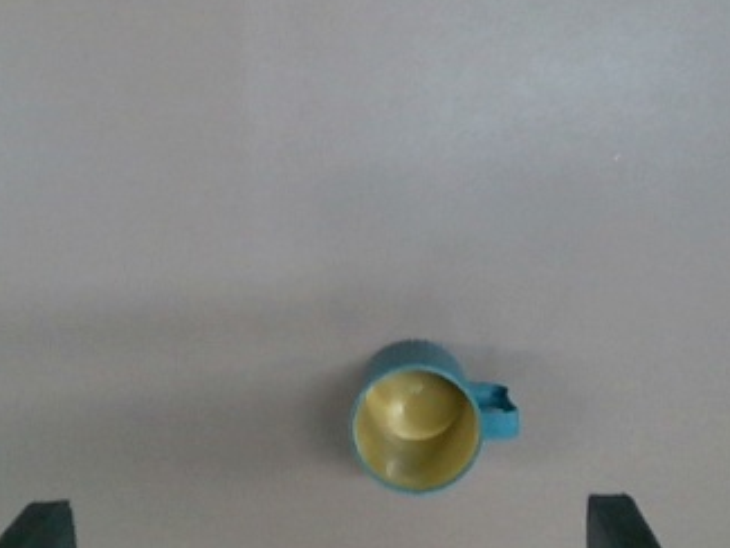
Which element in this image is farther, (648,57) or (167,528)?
(167,528)

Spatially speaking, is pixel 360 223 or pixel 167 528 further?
pixel 167 528

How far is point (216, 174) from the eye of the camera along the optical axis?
2.055 feet

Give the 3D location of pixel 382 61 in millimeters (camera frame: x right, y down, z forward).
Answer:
(13, -151, 607)

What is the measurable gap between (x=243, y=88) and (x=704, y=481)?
1.429ft

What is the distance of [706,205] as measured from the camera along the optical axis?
60.6 centimetres

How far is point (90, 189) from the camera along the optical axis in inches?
24.96

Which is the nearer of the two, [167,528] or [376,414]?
[376,414]

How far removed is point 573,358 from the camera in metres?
0.627

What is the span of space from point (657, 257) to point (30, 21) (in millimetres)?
481

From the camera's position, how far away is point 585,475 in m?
0.638

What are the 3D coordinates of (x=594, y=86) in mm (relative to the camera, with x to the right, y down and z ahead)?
(162, -133, 600)

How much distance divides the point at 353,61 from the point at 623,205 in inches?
8.54

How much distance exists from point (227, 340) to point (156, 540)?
0.160m

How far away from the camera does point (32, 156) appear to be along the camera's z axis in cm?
63.4

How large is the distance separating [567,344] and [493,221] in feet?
0.340

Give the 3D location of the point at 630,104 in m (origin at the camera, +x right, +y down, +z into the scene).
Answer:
(0.187, -0.120, 0.600)

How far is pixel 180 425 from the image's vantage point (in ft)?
2.143

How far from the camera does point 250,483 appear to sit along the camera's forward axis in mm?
656

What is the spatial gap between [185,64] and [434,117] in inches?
7.20

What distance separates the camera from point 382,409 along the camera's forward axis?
2.049 feet
